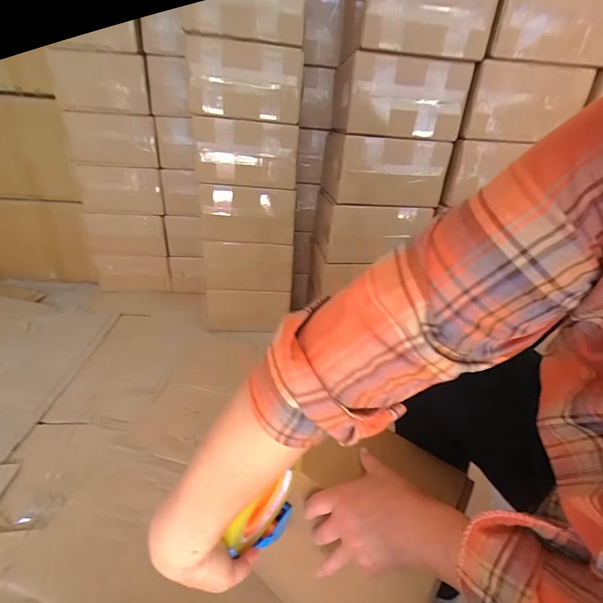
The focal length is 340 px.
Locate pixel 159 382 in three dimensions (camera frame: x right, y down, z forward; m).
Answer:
(-0.362, 0.207, 0.878)

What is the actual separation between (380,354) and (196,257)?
1.160 meters

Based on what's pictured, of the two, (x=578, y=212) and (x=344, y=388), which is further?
(x=344, y=388)

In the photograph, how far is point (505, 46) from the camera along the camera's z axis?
766mm

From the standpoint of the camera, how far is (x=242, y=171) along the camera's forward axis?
36.45 inches

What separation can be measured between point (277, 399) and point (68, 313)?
1.201 metres

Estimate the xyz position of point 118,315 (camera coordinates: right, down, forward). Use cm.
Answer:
(-62.0, 4.8, 117.0)

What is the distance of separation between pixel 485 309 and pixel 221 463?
20.0 cm

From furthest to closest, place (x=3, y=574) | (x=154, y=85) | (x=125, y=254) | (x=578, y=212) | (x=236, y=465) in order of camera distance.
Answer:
(x=125, y=254), (x=154, y=85), (x=3, y=574), (x=236, y=465), (x=578, y=212)

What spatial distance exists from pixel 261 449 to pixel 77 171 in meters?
1.289

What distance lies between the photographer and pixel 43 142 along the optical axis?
3.806 feet

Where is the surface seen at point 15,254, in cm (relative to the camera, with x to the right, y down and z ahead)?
(-107.9, -17.7, 129.8)

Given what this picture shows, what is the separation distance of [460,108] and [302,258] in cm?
59.3

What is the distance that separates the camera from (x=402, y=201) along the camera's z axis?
854 millimetres

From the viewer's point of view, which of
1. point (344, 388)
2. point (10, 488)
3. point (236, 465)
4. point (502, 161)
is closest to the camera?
point (344, 388)

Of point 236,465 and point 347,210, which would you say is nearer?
point 236,465

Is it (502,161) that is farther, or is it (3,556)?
(502,161)

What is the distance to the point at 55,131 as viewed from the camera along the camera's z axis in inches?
44.66

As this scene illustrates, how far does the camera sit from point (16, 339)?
100.2 centimetres

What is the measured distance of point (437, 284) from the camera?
18.4 centimetres

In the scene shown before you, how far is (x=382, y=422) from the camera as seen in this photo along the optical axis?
0.760ft

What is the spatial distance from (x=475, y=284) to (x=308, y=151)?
3.251 ft

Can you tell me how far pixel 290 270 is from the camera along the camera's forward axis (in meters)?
1.052
